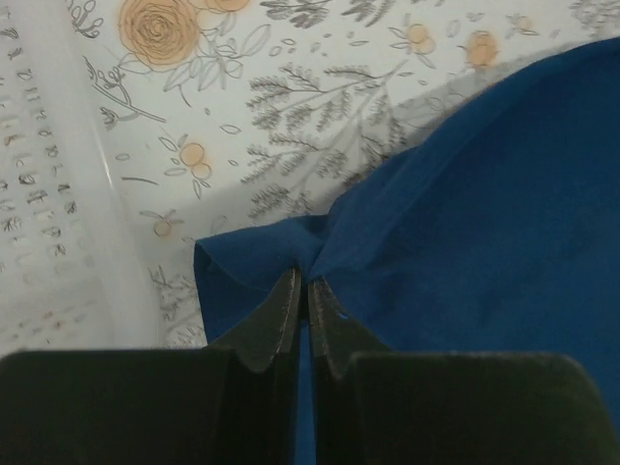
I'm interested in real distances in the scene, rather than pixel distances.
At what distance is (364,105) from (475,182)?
0.07 m

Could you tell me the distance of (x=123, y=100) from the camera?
203 millimetres

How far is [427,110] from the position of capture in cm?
22.4

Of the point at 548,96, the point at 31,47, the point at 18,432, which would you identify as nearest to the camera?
the point at 18,432

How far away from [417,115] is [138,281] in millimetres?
179

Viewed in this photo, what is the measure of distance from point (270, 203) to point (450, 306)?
118 mm

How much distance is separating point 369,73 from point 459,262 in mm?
116

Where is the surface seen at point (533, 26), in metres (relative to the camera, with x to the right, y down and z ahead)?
(0.128, -0.118, 0.227)

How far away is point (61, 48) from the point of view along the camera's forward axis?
19.5 centimetres

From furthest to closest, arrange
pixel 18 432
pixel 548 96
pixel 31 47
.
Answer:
pixel 548 96
pixel 31 47
pixel 18 432

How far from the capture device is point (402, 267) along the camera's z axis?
224 mm

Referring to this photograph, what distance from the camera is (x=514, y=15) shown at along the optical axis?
0.23m

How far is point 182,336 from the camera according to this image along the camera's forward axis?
221 mm

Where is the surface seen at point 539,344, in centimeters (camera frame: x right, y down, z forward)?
(13.3, 6.4, 22.9)

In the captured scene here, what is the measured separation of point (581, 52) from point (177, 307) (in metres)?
0.26

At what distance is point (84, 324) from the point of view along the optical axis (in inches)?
8.38

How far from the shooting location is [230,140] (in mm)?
212

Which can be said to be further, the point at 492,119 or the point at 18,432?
the point at 492,119

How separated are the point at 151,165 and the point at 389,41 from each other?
5.68 inches

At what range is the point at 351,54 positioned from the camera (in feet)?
0.71

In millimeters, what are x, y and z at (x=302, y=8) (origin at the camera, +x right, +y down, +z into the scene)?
(-4, -118, 209)

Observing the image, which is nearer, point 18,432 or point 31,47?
point 18,432
